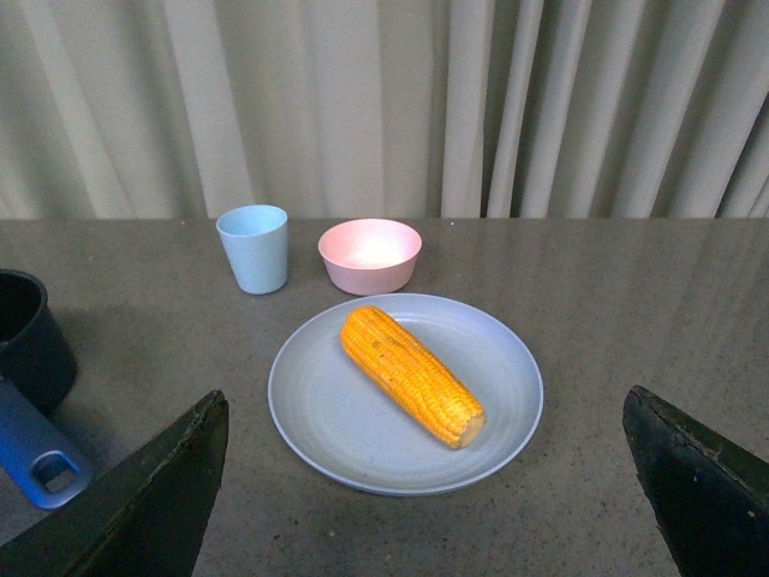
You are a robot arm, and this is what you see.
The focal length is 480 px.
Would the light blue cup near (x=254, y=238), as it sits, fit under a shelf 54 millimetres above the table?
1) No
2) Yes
1) No
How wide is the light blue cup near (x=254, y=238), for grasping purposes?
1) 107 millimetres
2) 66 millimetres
2) 66 millimetres
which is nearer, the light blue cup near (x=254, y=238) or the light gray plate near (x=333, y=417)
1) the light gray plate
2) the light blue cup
1) the light gray plate
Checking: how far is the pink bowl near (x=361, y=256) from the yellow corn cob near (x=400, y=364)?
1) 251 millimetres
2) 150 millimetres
1) 251 millimetres
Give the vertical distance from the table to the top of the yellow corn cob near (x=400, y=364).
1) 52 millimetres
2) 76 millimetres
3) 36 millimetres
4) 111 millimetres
1) 52 millimetres
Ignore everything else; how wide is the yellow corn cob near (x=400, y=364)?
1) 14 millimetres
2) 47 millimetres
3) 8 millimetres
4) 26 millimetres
2) 47 millimetres
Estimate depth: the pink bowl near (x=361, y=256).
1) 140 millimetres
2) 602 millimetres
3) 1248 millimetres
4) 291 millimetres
2) 602 millimetres
